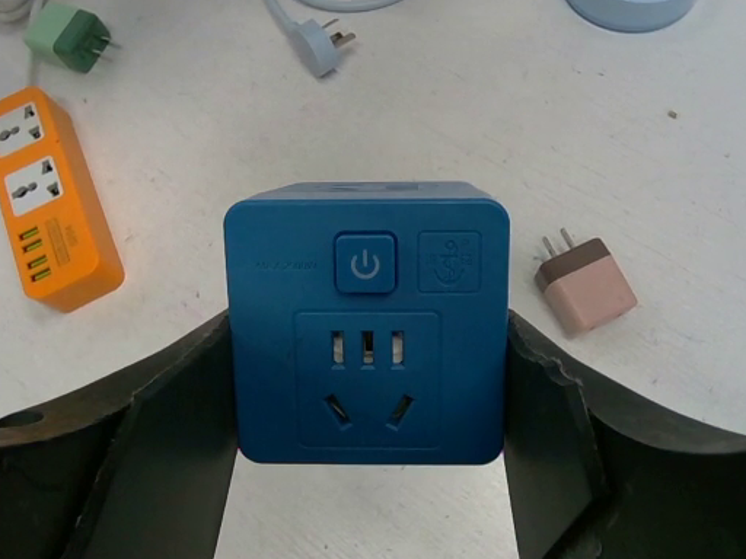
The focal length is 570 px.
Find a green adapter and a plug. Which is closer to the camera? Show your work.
Green adapter: pixel (69, 37), depth ≈ 41.7 cm
Plug: pixel (583, 286), depth ≈ 32.1 cm
Comparison: 32.1 < 41.7
Answer: plug
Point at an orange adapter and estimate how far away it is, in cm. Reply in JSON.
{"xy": [69, 264], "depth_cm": 34.7}
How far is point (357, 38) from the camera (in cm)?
42.8
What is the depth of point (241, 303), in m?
0.119
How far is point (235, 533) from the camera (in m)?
0.314
